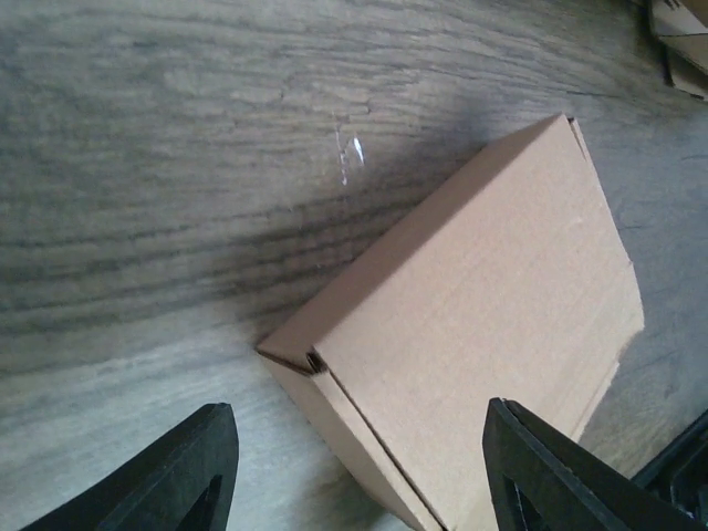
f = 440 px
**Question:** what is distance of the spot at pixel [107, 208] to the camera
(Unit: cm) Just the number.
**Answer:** 14.6

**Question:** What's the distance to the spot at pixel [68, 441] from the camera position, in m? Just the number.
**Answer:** 0.138

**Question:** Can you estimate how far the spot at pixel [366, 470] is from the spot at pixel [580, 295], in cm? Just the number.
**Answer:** 13.1

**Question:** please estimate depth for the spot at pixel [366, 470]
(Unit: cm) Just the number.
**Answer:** 16.4

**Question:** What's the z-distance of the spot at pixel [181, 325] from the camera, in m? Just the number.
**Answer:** 0.158

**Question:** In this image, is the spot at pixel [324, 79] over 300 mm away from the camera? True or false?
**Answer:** false

